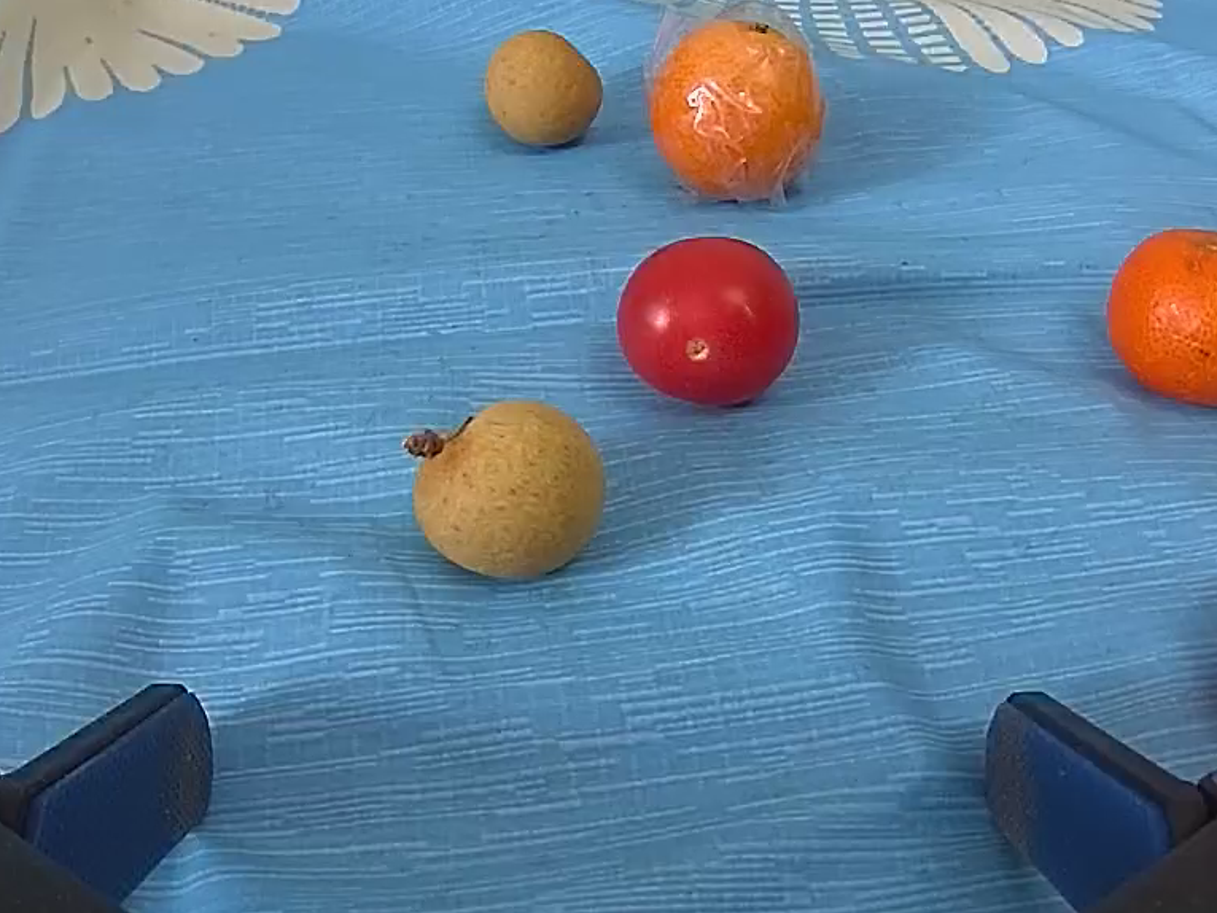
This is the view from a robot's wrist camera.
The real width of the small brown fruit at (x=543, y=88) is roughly twenty-nine millimetres.
